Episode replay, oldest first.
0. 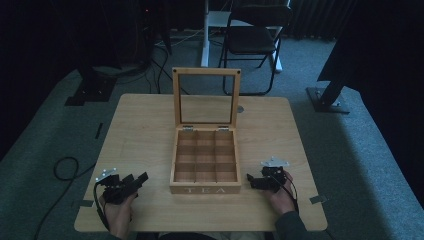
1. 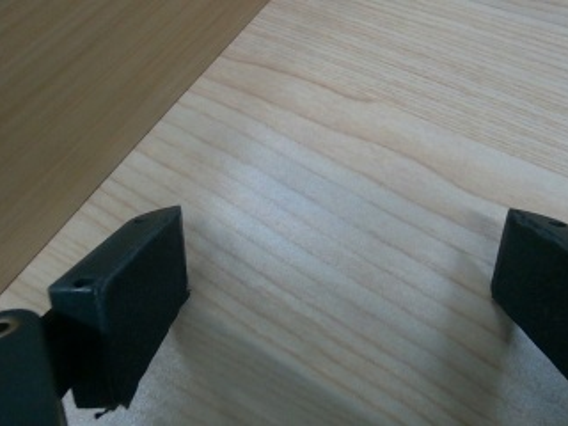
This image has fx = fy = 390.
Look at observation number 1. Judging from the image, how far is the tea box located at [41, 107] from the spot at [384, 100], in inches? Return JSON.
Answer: {"value_in": 3.9}
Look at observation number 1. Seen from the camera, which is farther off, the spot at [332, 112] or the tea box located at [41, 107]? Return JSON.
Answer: {"value": "spot at [332, 112]"}
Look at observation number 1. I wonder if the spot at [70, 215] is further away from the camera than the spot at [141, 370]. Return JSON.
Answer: {"value": true}
